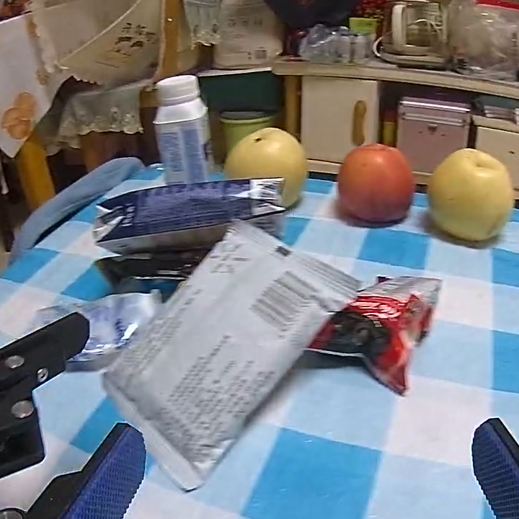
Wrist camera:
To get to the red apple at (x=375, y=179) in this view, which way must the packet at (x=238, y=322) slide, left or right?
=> right
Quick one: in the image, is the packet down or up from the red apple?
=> down
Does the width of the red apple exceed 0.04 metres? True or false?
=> true
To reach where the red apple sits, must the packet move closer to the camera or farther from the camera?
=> farther
